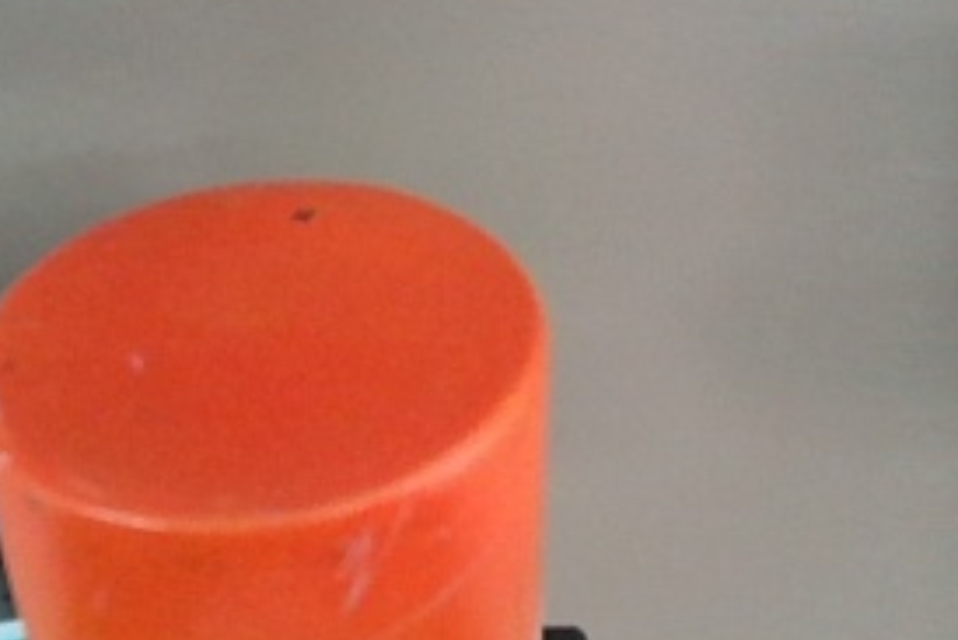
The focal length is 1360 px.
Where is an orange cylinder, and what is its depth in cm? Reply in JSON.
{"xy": [260, 400], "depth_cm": 9.9}
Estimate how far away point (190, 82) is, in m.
0.29
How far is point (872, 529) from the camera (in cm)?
31.1
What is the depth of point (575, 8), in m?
0.28
